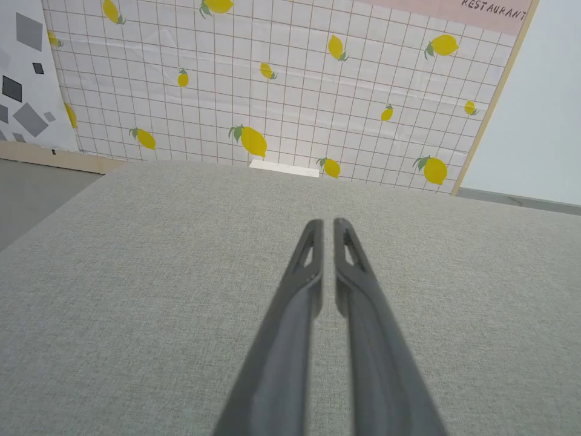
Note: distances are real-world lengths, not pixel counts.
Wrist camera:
What distance separates the point at (520, 412) from the point at (549, 154)? Round it.
=> 49 inches.
Between the point at (45, 233) and the point at (223, 288), which is nearer the lens?
=> The point at (223, 288).
farther from camera: the point at (250, 226) than the point at (166, 338)? Reply YES or NO.
=> YES.
Am I right that the point at (520, 412) is closer to the camera than the point at (549, 154), or not? Reply YES or NO.
=> YES.
Work out how far the point at (301, 51) is from the camera's viewpoint. Round it.
=> 31 inches.
